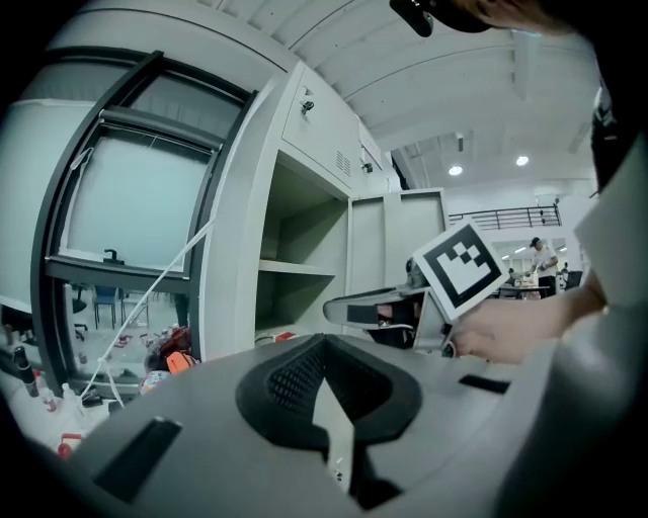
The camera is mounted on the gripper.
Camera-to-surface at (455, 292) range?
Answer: 9.5 cm
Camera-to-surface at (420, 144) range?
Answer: 338.6 cm
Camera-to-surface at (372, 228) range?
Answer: 39.7 cm
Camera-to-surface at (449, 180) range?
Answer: 429.0 cm
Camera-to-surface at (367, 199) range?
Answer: 40.8 cm
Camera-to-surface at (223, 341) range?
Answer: 23.5 cm
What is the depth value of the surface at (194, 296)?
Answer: 64.3 cm
